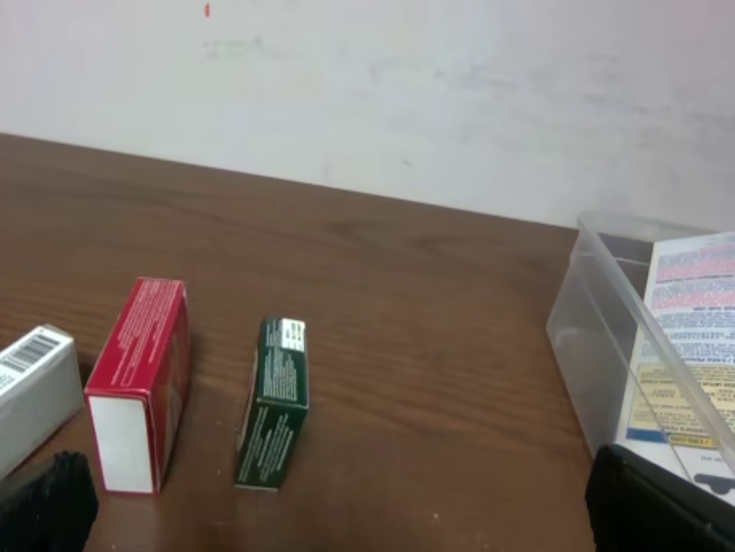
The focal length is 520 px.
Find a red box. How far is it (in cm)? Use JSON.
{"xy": [137, 388], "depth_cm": 22.3}
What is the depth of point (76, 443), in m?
0.279
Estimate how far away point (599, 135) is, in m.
0.539
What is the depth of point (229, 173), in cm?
60.7
